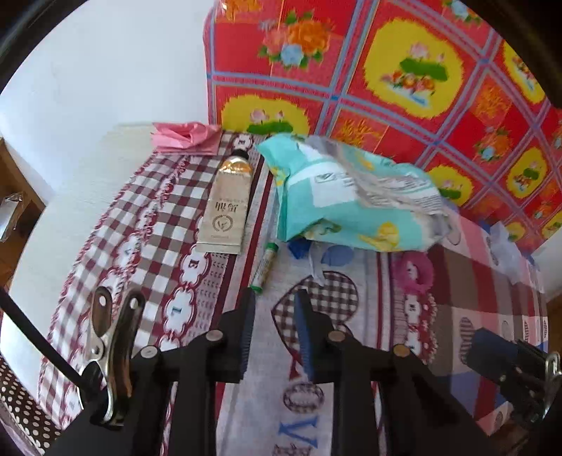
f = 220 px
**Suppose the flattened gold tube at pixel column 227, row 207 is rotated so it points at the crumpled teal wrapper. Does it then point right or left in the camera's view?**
right

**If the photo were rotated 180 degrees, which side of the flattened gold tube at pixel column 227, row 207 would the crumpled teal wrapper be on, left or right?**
left

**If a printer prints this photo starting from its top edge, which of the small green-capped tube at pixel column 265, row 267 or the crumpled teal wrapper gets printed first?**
the crumpled teal wrapper

